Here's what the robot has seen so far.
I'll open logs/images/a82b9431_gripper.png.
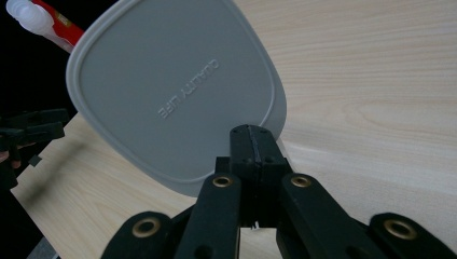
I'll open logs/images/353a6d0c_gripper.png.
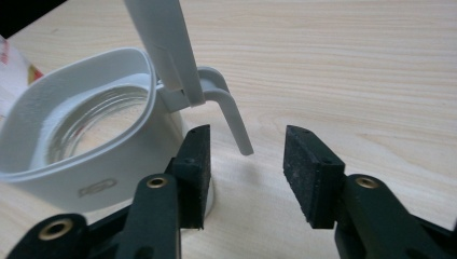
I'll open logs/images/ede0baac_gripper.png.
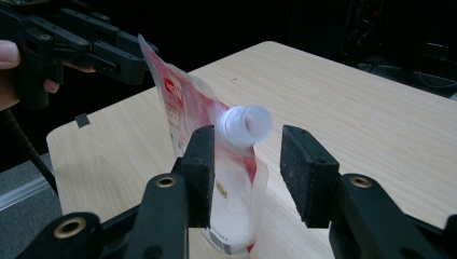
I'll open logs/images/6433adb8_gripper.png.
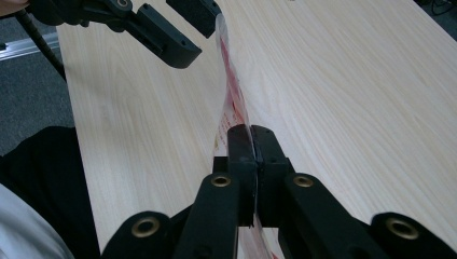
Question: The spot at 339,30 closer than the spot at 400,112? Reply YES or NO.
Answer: NO

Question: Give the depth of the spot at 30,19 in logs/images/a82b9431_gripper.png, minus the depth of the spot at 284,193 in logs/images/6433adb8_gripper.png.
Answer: 98 mm

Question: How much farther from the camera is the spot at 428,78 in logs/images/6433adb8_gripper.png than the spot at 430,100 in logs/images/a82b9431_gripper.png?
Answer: 161 mm

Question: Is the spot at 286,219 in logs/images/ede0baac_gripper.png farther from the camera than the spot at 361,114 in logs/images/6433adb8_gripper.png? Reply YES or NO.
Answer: NO

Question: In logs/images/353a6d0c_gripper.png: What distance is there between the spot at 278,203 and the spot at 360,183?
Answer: roughly 103 mm

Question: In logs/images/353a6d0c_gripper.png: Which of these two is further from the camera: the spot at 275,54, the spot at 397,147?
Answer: the spot at 275,54

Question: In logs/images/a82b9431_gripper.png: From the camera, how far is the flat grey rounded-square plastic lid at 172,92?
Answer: roughly 96 mm

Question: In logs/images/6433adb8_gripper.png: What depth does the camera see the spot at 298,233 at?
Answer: roughly 67 mm

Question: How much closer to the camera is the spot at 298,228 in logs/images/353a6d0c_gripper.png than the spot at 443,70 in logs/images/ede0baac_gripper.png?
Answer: 1409 mm

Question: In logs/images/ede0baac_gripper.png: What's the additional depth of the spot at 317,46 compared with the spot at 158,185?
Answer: roughly 1455 mm

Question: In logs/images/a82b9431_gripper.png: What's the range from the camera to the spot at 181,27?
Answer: roughly 88 mm

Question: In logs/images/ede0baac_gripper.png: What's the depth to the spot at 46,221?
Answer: roughly 987 mm

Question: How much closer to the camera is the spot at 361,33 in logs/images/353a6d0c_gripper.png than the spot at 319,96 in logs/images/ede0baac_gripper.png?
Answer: 188 mm

